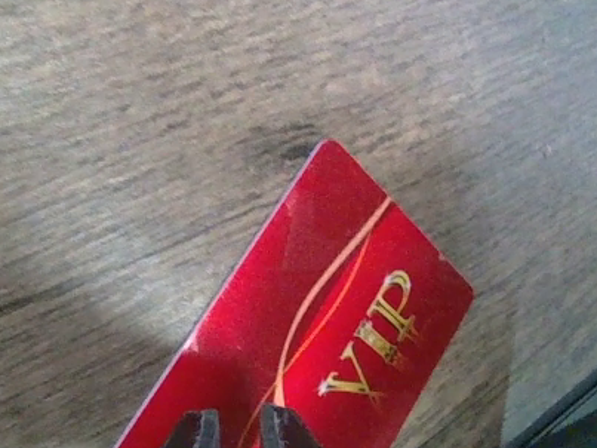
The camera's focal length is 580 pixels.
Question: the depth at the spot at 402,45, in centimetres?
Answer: about 11.4 centimetres

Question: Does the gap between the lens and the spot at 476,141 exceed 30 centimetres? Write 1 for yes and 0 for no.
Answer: 0

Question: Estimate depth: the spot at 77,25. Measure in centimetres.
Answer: about 7.9 centimetres

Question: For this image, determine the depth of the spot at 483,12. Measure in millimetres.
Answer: about 126 millimetres

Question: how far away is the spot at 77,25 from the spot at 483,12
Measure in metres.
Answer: about 0.085 metres

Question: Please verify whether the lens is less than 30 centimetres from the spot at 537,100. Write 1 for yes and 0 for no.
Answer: 1

